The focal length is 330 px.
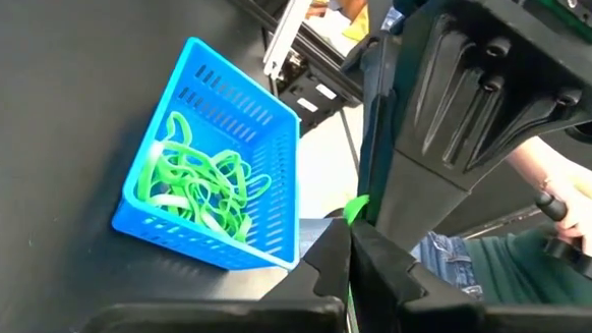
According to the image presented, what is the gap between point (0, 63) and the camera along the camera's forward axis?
0.199 meters

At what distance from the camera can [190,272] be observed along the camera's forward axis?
0.222 meters

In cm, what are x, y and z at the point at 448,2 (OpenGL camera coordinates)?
(4.0, 4.3, -8.5)

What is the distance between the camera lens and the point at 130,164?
0.228 metres

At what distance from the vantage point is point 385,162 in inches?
4.11

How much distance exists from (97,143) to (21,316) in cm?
10.7

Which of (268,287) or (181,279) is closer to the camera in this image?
(181,279)

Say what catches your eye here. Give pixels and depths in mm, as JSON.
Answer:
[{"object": "blue basket", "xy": [209, 206], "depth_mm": 235}]

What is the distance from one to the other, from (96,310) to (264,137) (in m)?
0.190

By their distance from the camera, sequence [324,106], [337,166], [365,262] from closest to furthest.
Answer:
[365,262] < [324,106] < [337,166]

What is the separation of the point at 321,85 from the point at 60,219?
0.460 meters

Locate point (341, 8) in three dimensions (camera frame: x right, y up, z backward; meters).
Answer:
(0.150, 0.518, -1.085)

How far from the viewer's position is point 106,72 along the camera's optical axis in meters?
0.248

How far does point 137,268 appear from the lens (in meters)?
0.199

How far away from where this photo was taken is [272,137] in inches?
12.11

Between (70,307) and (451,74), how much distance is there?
20.0 centimetres

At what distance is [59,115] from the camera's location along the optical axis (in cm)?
20.9

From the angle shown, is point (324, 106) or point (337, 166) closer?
point (324, 106)
